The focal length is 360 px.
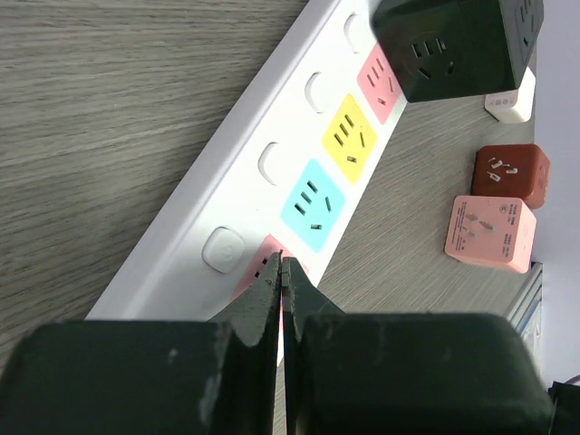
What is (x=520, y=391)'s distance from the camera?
30 millimetres

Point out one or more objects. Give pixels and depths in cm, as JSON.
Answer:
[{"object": "power strip", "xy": [299, 154], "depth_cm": 15.7}]

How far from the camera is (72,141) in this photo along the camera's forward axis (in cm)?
12.3

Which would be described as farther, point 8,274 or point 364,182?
point 364,182

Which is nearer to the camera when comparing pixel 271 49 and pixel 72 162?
pixel 72 162

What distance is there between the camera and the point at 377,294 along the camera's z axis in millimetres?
269

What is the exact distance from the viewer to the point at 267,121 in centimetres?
14.3

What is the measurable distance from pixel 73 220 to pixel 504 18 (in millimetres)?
189

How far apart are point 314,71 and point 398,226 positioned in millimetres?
159

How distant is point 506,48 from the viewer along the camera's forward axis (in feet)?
0.515

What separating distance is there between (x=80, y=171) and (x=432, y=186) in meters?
0.275

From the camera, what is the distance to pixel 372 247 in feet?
0.845

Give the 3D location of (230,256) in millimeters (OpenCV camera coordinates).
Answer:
(-23, 14, 136)

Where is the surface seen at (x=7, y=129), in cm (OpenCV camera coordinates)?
(-8.9, -2.8, 11.0)

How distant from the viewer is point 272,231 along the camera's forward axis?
0.492 ft

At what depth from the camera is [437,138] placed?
0.311 m

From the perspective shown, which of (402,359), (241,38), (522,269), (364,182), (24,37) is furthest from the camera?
(522,269)

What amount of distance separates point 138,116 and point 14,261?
0.066 meters
